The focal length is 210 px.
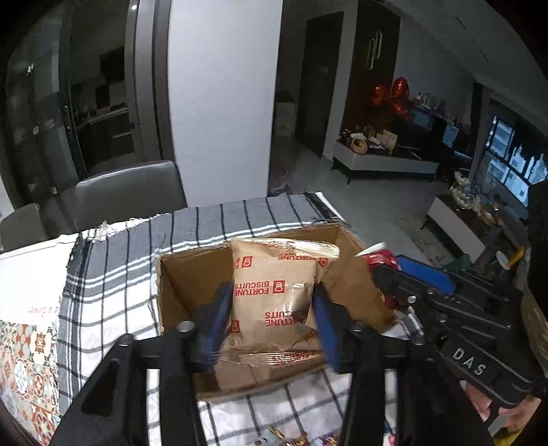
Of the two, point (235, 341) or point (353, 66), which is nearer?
point (235, 341)

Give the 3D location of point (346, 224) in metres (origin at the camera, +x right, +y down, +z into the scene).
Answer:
(0.186, -0.023, 0.501)

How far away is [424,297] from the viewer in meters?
0.094

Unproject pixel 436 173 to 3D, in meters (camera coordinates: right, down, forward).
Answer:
(2.739, -0.999, 2.602)

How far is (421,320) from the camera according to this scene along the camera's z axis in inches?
3.44

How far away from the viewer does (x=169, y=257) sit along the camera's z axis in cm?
20.4

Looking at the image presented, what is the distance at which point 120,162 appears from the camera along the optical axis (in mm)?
2315

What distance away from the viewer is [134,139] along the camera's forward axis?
1.127m

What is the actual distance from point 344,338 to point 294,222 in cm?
43.5

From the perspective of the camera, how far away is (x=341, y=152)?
7.023ft

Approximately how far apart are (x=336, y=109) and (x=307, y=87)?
857 mm

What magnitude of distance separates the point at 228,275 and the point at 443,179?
4.159 metres

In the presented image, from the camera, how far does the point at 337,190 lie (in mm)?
2057

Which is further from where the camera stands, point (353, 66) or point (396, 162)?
point (396, 162)

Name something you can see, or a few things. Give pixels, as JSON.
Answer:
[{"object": "bench", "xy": [30, 257]}, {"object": "open cardboard box", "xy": [178, 295]}]

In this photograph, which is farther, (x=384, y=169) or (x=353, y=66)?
(x=384, y=169)

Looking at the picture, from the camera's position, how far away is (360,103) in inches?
74.83

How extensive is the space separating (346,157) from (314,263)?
2295 millimetres
